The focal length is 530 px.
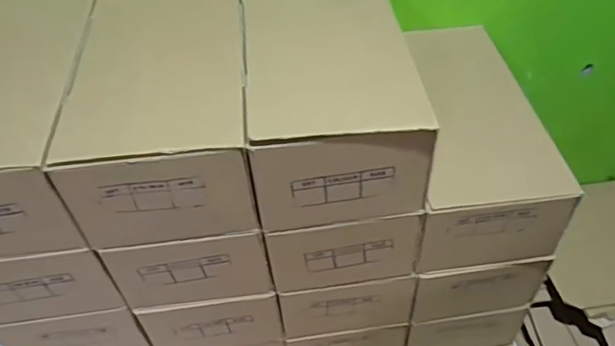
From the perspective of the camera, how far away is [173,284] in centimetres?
49.1

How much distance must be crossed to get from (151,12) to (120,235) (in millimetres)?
208

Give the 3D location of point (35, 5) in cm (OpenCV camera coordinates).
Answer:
(-26.2, -16.1, 52.5)

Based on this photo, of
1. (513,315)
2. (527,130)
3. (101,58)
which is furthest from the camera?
(513,315)

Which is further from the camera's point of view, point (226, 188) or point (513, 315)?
point (513, 315)

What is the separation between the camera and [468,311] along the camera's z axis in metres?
0.583

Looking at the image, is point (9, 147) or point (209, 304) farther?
point (209, 304)

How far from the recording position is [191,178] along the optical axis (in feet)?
1.304

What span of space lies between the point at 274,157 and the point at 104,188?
0.127 m

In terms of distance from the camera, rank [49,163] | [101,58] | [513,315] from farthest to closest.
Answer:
[513,315], [101,58], [49,163]

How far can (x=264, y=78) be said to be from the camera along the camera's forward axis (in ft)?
1.411

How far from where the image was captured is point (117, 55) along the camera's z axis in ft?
1.507

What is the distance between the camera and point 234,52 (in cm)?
45.6

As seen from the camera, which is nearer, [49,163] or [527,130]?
[49,163]

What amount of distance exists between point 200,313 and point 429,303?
239 mm

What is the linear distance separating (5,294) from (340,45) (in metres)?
0.366

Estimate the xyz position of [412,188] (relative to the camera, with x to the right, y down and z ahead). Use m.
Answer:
(0.085, 0.013, 0.430)

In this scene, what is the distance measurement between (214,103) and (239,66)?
0.050m

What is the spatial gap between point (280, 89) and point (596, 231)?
65.0 centimetres

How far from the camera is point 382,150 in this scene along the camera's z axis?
0.397 metres

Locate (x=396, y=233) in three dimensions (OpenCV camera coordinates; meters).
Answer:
(0.079, 0.054, 0.473)

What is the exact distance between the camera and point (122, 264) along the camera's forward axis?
0.464 m

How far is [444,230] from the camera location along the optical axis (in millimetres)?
479
